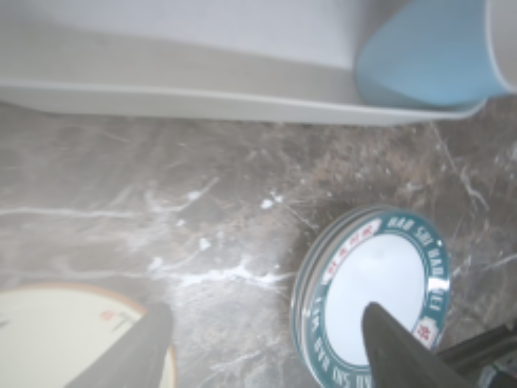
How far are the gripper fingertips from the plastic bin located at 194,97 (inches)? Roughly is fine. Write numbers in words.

Four inches.

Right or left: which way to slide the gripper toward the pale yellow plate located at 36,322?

Left.

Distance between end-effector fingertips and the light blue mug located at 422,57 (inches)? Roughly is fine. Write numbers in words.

Seven inches.

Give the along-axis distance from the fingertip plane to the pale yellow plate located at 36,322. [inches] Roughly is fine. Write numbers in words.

One inch.

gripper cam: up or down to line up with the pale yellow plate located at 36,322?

Down.

